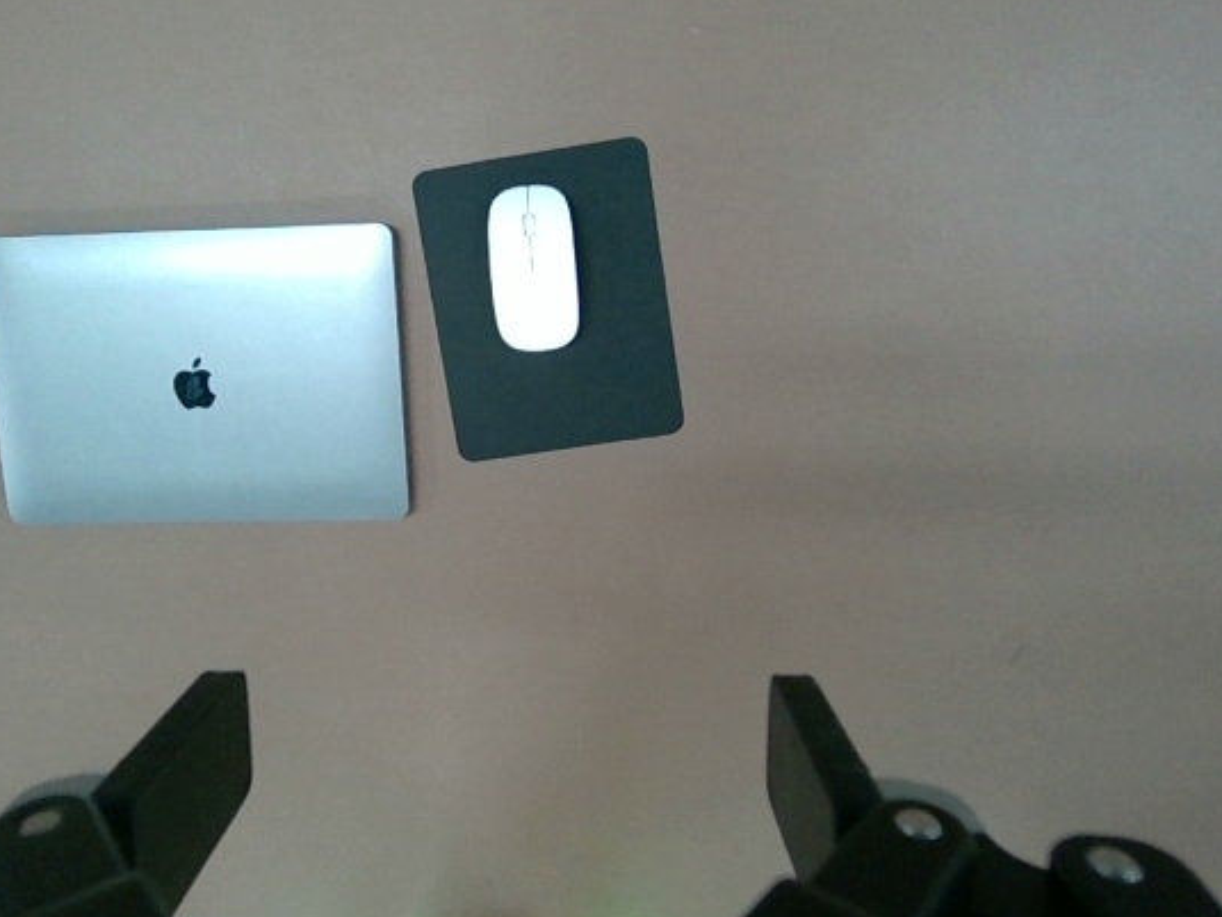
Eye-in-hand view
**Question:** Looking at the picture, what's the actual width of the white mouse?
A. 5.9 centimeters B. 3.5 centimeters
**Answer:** A

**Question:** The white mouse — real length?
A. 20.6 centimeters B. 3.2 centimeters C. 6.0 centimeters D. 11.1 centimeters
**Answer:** D

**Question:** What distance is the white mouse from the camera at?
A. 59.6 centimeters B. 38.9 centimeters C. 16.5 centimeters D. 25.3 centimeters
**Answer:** A

